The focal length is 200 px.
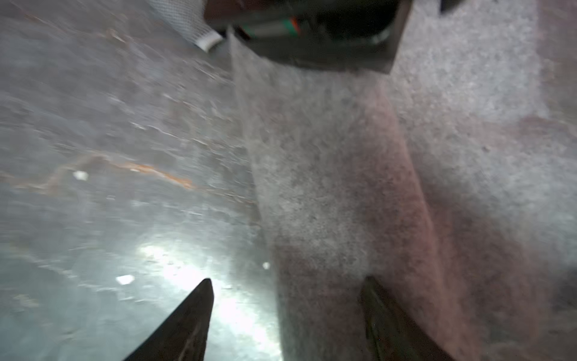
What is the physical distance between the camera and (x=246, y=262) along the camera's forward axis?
157 mm

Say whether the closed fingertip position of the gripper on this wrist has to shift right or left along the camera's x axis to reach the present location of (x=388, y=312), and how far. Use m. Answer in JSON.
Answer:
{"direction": "right", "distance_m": 0.037}

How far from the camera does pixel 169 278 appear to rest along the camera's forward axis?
0.151 metres

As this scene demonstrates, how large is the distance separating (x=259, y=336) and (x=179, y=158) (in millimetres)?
142

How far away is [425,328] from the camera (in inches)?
3.55

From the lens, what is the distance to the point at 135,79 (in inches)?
6.50

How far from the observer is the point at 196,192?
16.0cm

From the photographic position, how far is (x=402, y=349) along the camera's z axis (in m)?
0.065

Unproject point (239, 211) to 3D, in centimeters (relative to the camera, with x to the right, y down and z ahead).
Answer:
(-3.6, 2.4, 16.1)

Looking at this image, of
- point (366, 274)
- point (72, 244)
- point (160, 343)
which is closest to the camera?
point (160, 343)

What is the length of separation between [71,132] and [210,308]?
0.561ft

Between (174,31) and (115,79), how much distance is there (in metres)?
0.061

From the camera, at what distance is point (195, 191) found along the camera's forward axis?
160 millimetres

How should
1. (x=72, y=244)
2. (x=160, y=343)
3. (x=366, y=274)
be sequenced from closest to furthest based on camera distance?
(x=160, y=343)
(x=366, y=274)
(x=72, y=244)

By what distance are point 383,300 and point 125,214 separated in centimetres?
17.8

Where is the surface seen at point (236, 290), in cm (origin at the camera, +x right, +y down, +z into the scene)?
(-3.7, 8.0, 15.4)

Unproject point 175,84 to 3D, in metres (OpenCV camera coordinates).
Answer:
(-0.091, -0.072, 0.167)

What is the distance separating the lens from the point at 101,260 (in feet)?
0.489

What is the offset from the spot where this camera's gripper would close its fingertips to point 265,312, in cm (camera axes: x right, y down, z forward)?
(-1.6, 4.5, 5.9)

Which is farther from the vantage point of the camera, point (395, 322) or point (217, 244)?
point (217, 244)

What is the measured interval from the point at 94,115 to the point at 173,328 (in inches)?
6.84

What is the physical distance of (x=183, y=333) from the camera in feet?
0.230

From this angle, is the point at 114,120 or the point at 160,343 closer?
the point at 160,343

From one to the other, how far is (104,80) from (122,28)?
0.147 feet

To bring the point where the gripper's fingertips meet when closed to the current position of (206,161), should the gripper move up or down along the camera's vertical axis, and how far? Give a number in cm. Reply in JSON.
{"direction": "up", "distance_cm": 6.3}

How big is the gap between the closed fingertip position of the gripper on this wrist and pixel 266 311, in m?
0.075
